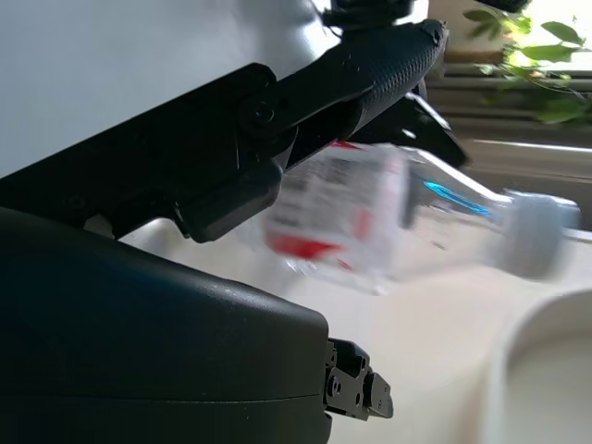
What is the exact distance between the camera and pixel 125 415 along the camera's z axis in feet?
0.173
